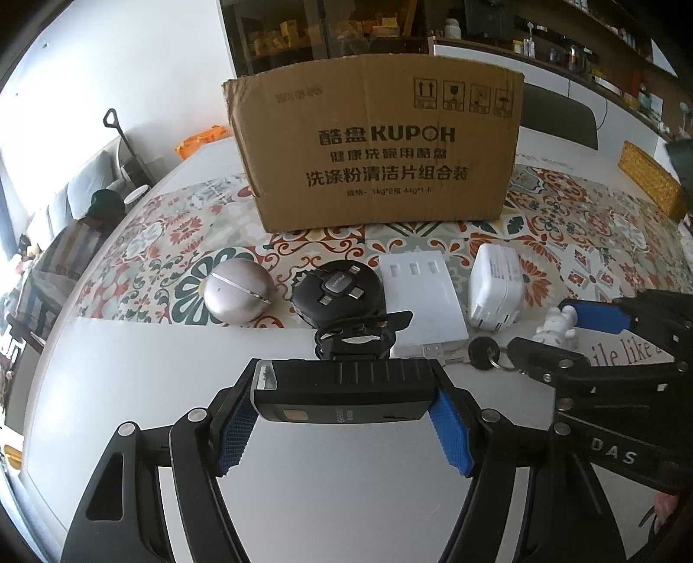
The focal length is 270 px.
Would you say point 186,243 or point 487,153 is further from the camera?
point 186,243

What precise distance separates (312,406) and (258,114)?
0.616ft

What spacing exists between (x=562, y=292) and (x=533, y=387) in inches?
3.81

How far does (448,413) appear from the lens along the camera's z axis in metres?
0.080

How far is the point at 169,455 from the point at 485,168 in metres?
0.262

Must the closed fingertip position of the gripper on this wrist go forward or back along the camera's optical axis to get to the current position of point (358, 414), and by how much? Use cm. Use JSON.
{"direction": "back", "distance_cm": 3.4}

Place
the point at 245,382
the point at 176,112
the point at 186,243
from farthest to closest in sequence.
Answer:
the point at 176,112
the point at 186,243
the point at 245,382

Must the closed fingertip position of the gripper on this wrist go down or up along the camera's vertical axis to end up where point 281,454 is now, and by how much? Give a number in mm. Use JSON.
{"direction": "down", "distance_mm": 56}

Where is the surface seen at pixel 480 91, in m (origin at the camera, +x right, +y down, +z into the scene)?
(0.098, -0.146, 0.130)

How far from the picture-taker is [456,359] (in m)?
0.152

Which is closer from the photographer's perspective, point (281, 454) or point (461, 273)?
point (281, 454)

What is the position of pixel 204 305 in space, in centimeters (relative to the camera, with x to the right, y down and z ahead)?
(-11.9, 0.9, 20.5)

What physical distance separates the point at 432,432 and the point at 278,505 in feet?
0.313

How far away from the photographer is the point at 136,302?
8.75 inches

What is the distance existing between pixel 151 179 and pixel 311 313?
198.3cm

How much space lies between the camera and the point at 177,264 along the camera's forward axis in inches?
9.80

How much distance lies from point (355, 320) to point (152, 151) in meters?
2.157

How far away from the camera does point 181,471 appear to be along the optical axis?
0.154 feet

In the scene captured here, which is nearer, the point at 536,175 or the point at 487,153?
the point at 487,153

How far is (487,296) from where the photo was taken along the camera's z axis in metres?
0.134

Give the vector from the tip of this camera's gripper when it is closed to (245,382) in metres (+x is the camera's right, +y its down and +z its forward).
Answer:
(-0.038, -0.001, -0.037)

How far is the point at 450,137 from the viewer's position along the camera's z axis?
0.538 ft

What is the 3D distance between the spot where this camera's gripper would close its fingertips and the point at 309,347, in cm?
4.6

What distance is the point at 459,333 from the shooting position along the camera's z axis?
0.479 feet

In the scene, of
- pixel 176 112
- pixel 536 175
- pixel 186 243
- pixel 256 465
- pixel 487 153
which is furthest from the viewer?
pixel 176 112

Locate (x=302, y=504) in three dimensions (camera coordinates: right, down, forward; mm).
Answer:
(-22, 113, 109)

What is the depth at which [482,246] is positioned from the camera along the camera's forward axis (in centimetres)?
15.2
